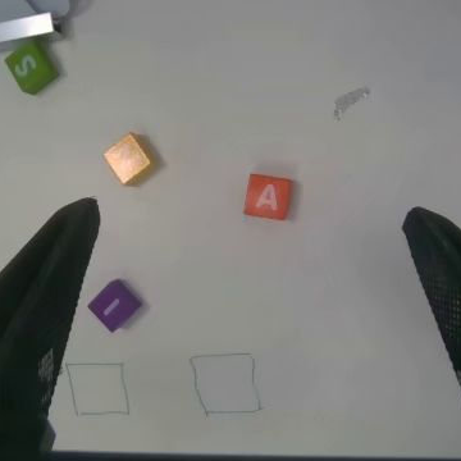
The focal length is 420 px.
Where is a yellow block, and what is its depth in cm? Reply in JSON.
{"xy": [126, 155], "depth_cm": 31.5}
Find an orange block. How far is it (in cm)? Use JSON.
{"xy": [268, 187], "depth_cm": 29.8}
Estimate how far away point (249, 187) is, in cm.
30.1
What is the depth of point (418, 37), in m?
0.288
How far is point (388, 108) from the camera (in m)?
0.295
